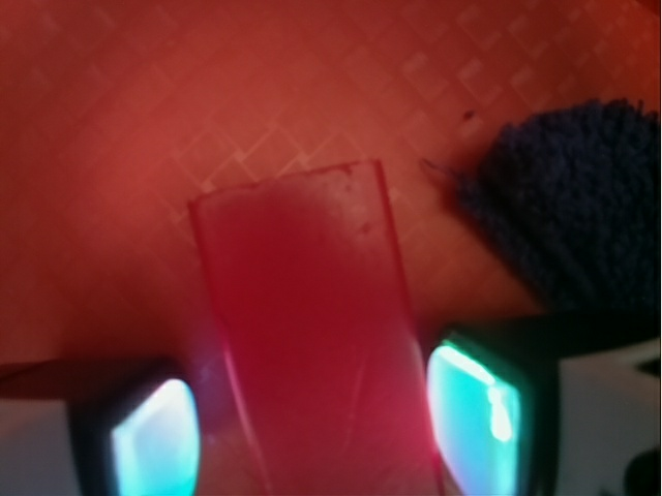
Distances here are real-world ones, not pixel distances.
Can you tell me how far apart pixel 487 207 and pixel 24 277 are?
0.096 m

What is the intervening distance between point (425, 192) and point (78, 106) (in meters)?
0.071

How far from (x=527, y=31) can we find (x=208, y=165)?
0.257ft

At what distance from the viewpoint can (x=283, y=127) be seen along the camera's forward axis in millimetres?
67

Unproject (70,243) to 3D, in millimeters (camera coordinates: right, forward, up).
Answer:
(-47, 63, 2)

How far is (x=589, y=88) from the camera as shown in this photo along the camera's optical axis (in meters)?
0.077

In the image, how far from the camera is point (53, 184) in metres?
0.062

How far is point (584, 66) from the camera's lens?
0.250 feet

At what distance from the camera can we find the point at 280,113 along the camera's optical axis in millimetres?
67

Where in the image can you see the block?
(310,320)

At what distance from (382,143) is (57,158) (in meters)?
0.064

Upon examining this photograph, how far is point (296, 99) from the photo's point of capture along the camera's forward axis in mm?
67

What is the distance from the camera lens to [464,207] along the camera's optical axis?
73mm

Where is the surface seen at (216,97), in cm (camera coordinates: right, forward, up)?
(-1.9, 6.5, 3.0)

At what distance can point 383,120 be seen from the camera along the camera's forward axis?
0.070m
